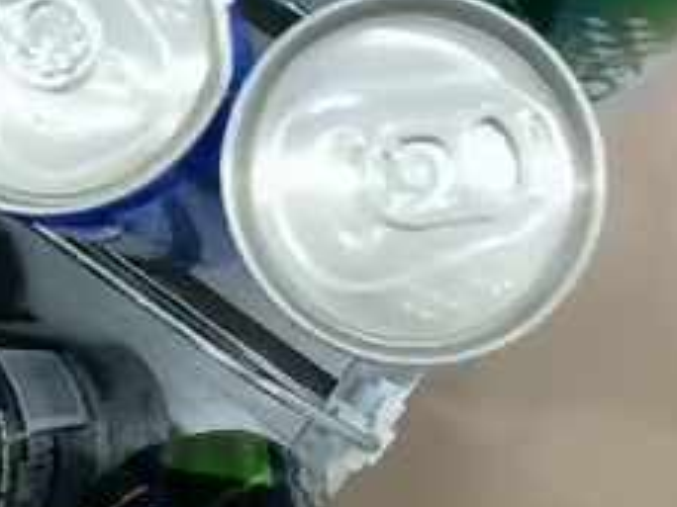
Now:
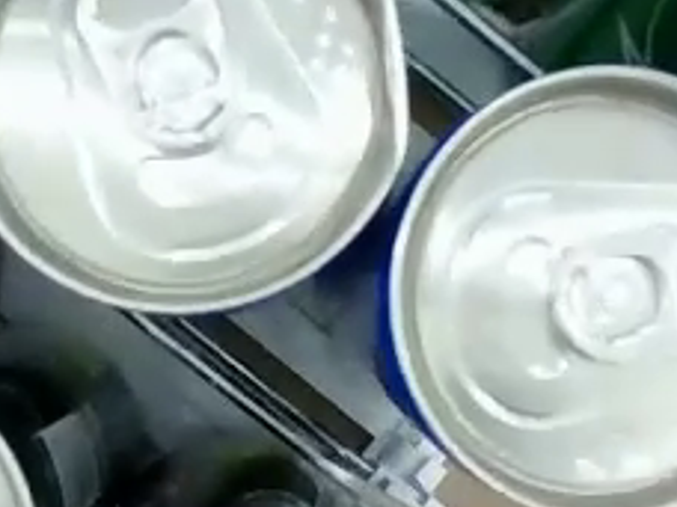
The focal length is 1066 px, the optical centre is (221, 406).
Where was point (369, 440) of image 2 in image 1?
[333, 382]
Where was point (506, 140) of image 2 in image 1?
[310, 56]
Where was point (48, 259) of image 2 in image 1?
out of view
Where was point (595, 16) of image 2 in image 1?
out of view
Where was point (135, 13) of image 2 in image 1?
out of view
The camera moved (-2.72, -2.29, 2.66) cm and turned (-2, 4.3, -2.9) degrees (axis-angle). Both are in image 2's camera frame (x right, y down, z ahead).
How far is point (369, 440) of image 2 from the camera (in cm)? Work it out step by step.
In image 1: (333, 382)
Lens distortion: small
With the camera's turn undone = (333, 382) rotated by (2, -4.3, 2.9) degrees = (255, 349)
Parallax in x = 255 − 369 = -114 px
Pixels from centre = 255 − 221 = 34 px
Depth = (focal length × move right − pixels from centre × move ahead) ÷ parallax = (1066 × (-2.72) − 34 × 2.66) ÷ (-114) = (-2899.52 − 90.44) ÷ (-114) = -2989.96 ÷ (-114) = 26.2 cm
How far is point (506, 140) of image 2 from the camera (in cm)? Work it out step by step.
In image 1: (310, 56)
Lens distortion: too large to triangulate
Depth ≈ 11.3 cm
